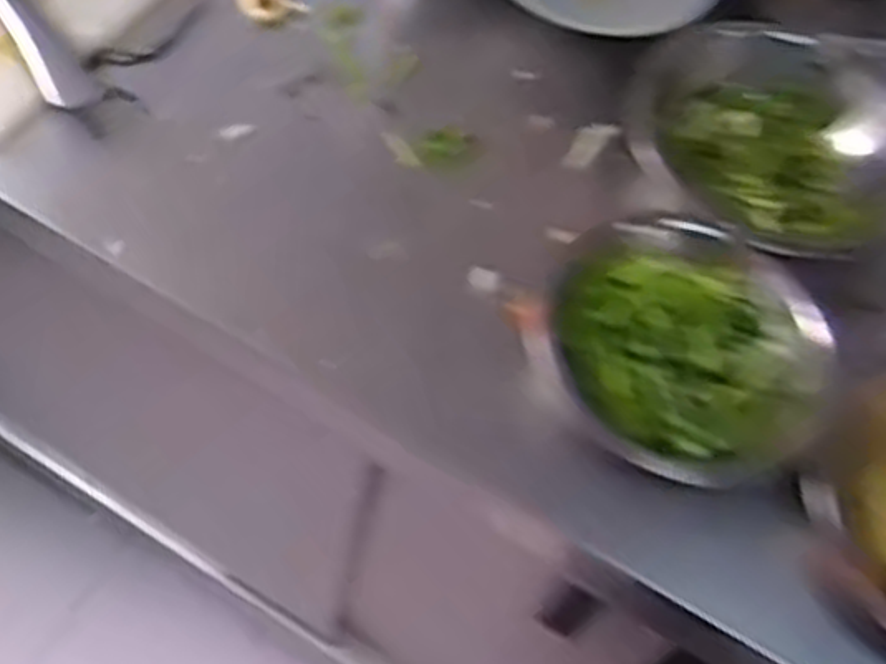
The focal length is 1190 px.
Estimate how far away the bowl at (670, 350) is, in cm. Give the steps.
Endpoints: (540, 339), (835, 339)
Actual size ≈ 16.9 cm
Size in pixels = 835 − 540 = 295 px
Depth = focal length × actual size ÷ size in pixels = 1190 × 16.9 ÷ 295 = 68.2 cm
